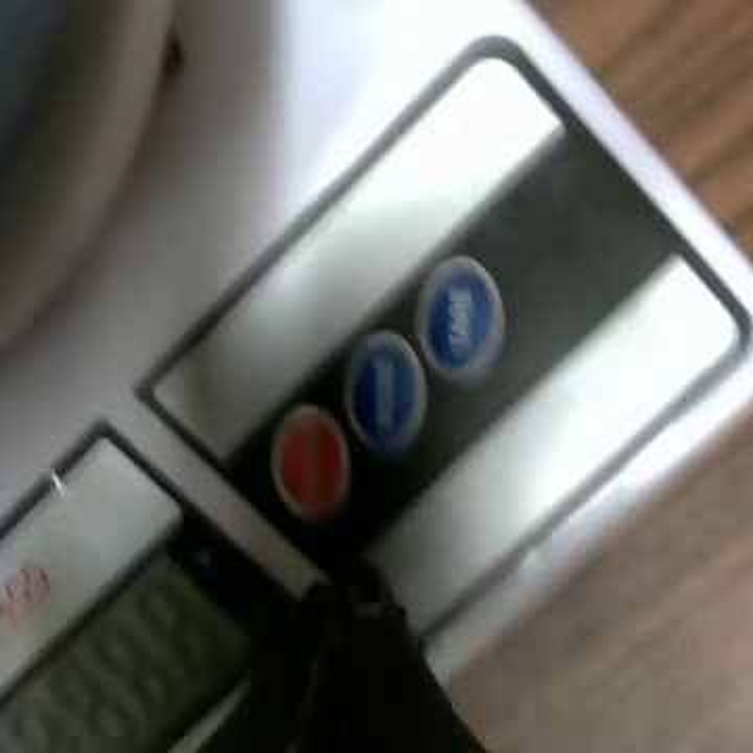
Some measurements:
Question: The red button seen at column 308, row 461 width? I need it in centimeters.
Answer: 1.1 cm.

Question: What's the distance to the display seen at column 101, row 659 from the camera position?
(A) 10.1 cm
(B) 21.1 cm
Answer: (A)

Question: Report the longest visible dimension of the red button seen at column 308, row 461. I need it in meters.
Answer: 0.017 m.

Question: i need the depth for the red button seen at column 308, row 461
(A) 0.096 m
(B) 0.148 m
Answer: (A)

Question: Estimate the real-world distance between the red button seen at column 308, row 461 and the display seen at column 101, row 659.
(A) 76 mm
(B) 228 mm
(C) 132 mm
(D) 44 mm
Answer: (D)

